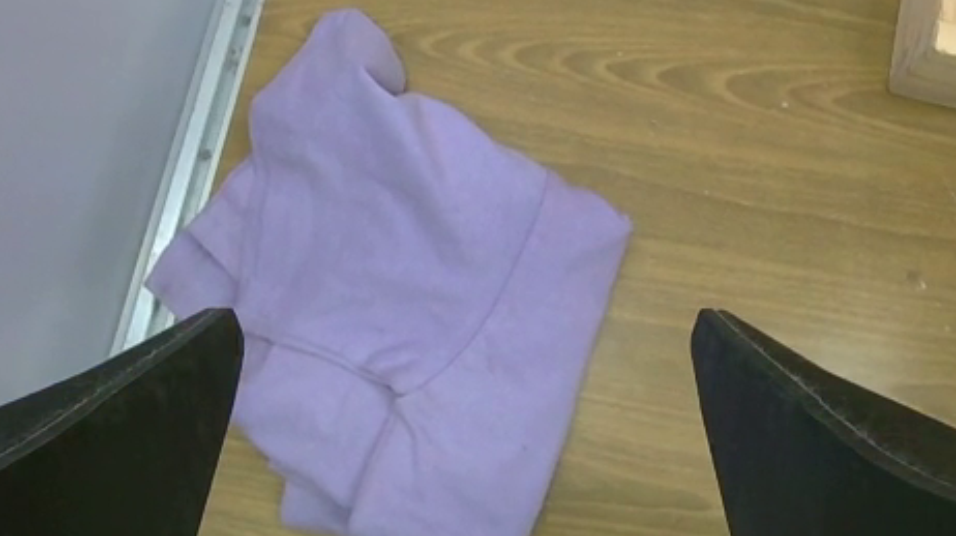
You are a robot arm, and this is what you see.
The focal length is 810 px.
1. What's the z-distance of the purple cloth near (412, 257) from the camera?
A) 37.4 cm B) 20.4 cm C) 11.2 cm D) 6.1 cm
A
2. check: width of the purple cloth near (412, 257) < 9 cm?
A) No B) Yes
A
